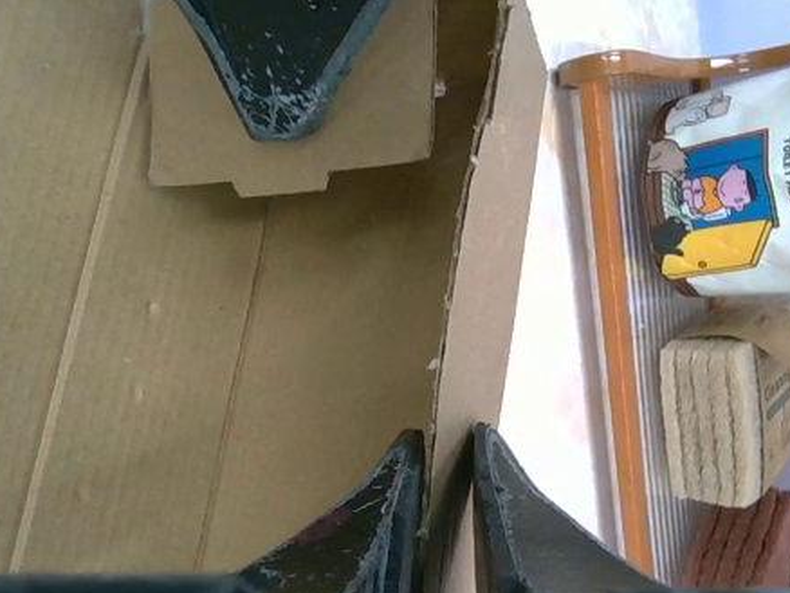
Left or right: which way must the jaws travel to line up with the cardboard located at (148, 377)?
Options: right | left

left

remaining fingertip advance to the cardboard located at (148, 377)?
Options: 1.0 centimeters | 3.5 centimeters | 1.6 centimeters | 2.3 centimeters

3.5 centimeters

